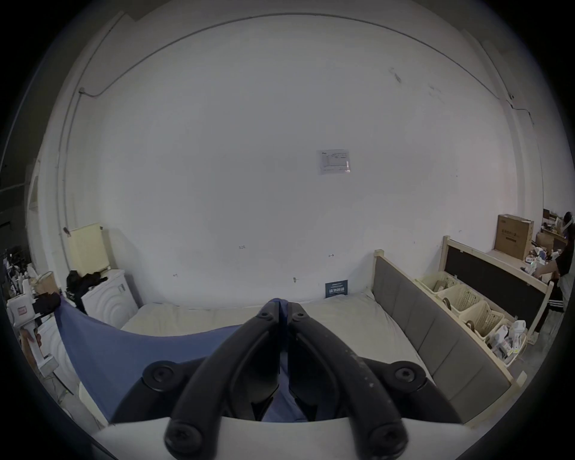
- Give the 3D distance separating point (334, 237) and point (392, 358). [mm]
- 817 mm
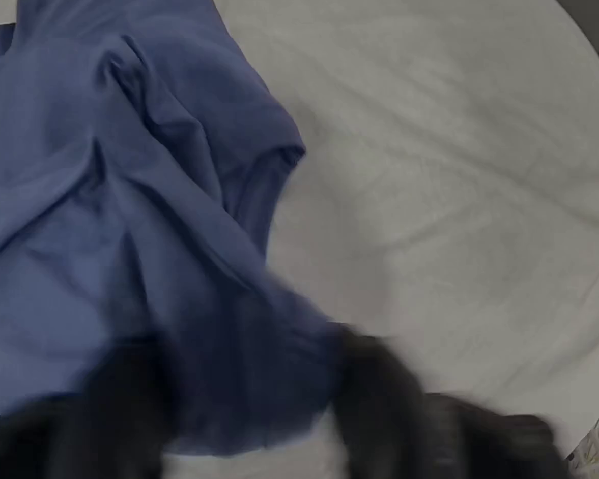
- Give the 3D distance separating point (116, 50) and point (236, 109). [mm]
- 83 mm
